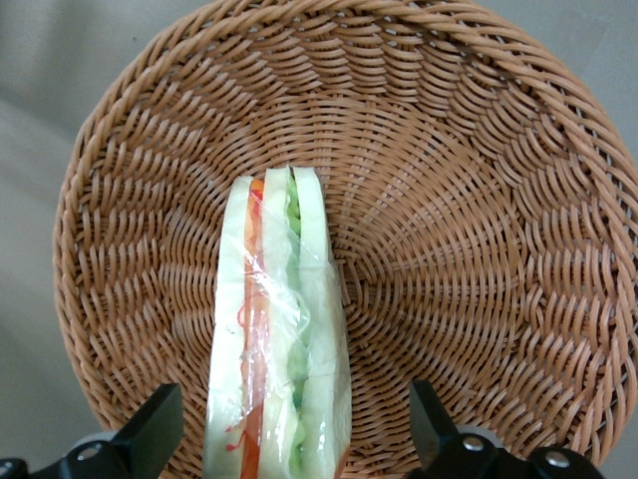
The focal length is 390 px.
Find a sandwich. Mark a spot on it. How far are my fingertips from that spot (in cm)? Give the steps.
Where the fingertips would meet: at (293, 369), depth ≈ 16.3 cm
Sandwich: at (279, 369), depth ≈ 14.3 cm
Ahead = object depth - fingertip depth = 14.3 - 16.3 = -2.0 cm
Right of the fingertips ≈ -0.4 cm
Down from the fingertips ≈ -0.7 cm
Total distance = sqrt(ahead^2 + right^2 + down^2) = sqrt((-2.0)^2 + (-0.4)^2 + (-0.7)^2) = 2.2 cm
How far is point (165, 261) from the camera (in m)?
0.249
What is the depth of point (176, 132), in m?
0.214
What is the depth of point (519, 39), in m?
0.154
